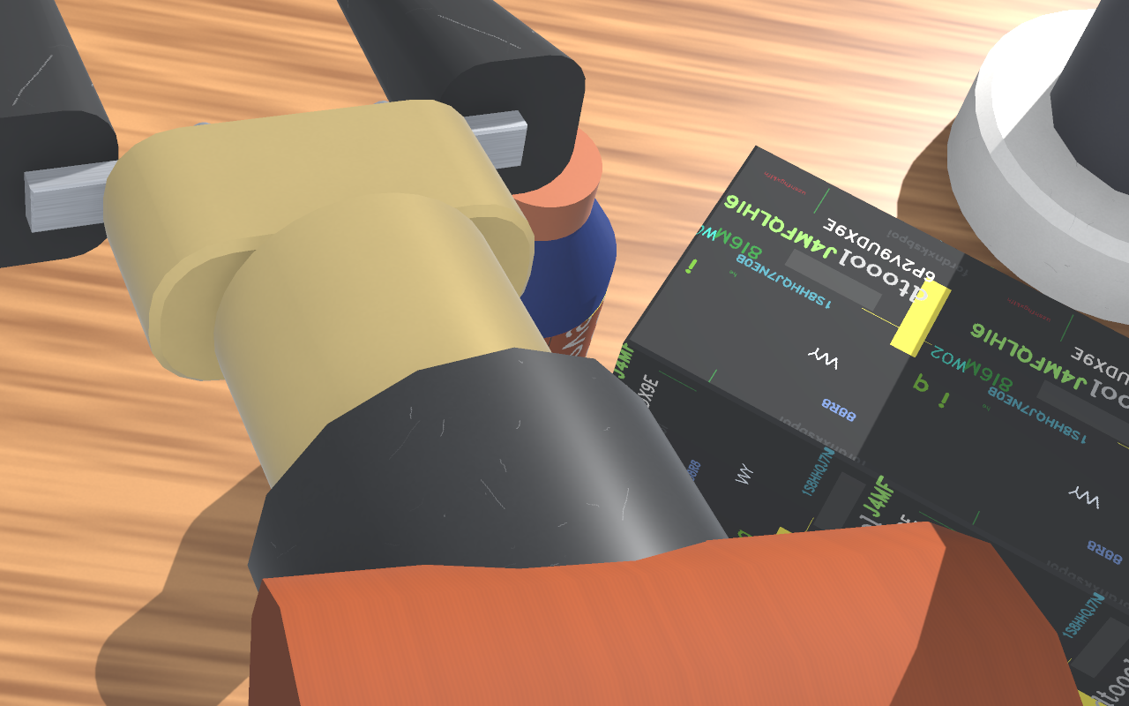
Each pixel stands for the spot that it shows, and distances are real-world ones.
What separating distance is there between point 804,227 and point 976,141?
21.3 centimetres

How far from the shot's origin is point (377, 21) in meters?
0.40

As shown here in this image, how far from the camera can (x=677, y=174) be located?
0.62 m

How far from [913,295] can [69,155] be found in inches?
6.92

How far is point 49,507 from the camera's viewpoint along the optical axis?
1.701ft

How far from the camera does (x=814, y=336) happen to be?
1.334 feet

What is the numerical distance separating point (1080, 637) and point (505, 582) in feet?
0.59

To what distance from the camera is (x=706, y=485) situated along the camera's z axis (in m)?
0.42

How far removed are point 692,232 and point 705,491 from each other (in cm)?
20.4

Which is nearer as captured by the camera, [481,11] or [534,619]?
[534,619]

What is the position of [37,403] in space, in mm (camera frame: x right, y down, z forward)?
(-143, 14, 536)

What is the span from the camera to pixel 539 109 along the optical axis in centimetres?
39.1

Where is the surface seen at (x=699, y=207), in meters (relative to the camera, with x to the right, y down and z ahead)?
(0.042, -0.045, 0.619)

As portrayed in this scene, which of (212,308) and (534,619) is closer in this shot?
(534,619)

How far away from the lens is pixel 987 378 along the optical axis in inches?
16.07

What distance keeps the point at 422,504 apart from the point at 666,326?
136mm

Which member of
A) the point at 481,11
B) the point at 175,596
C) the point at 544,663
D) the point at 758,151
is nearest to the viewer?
the point at 544,663

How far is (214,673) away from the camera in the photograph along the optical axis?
0.50 m

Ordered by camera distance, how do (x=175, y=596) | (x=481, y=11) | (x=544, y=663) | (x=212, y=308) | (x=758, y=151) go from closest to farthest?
(x=544, y=663) → (x=212, y=308) → (x=481, y=11) → (x=758, y=151) → (x=175, y=596)

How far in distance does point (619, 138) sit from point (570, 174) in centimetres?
15.0

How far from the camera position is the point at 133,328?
556 mm

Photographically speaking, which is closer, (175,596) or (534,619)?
(534,619)

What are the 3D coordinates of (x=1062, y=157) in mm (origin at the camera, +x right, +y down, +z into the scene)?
(153, -60, 610)
